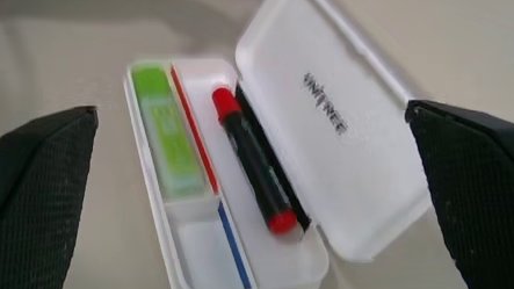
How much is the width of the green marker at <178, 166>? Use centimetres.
~2.4 centimetres
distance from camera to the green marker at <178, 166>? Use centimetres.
~28.0 centimetres
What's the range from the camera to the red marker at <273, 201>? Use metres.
~0.263 metres
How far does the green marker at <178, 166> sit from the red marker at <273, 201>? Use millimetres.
~61 millimetres
